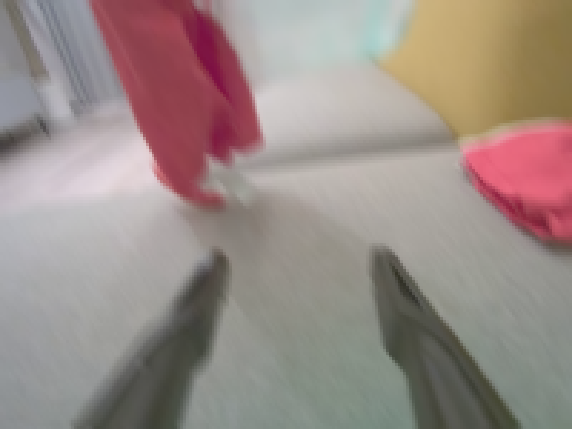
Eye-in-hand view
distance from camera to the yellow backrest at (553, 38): 49 cm.
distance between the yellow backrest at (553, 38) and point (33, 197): 192 cm.
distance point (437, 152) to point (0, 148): 322 cm.
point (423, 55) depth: 85 cm.
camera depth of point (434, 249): 26 cm.
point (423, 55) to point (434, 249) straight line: 75 cm.
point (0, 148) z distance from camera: 265 cm.
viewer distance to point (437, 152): 44 cm.
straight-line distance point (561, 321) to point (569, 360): 3 cm.
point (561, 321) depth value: 19 cm.
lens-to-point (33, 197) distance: 164 cm.
